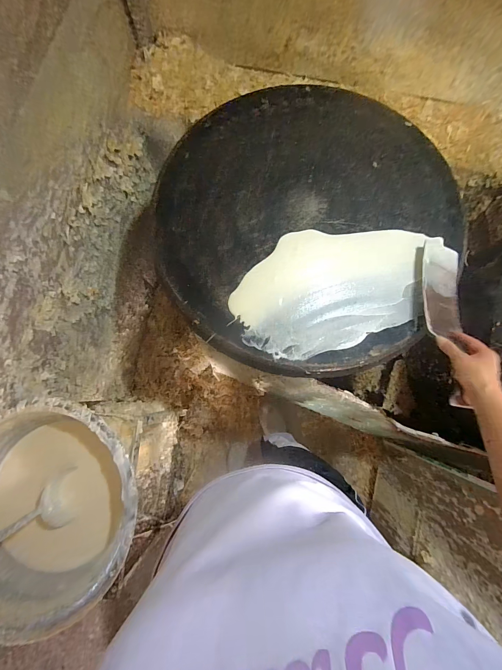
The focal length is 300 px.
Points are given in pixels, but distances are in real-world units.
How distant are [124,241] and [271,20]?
2.194 ft

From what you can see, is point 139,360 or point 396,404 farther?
point 139,360

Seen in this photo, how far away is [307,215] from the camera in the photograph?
0.605 m

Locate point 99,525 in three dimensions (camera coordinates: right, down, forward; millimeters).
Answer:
(-337, 423, 676)

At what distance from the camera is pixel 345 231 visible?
601 mm

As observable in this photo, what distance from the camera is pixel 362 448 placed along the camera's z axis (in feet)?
4.006

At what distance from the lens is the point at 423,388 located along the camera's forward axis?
0.932 m

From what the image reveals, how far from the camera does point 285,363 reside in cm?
55.6

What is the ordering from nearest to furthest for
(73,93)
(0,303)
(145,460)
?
(0,303) → (73,93) → (145,460)

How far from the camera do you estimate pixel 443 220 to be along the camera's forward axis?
23.99 inches

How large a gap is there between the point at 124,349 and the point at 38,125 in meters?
0.682

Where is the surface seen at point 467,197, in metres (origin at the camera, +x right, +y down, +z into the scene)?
(0.597, -0.377, 0.840)

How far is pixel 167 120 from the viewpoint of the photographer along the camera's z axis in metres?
0.825

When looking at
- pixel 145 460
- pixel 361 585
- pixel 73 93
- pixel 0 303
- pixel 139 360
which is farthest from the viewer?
pixel 139 360

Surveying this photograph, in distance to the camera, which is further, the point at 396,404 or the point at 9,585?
the point at 396,404

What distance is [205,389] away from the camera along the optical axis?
4.009 ft

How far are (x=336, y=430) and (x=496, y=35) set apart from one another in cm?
120.0

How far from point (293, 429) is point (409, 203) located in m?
0.918

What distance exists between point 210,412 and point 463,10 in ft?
4.240

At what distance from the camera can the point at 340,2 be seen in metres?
0.660

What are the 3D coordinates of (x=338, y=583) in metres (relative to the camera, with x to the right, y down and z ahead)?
(0.058, 0.164, 0.201)

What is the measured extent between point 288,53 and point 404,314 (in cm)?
72.8

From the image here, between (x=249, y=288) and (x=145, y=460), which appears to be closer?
(x=249, y=288)
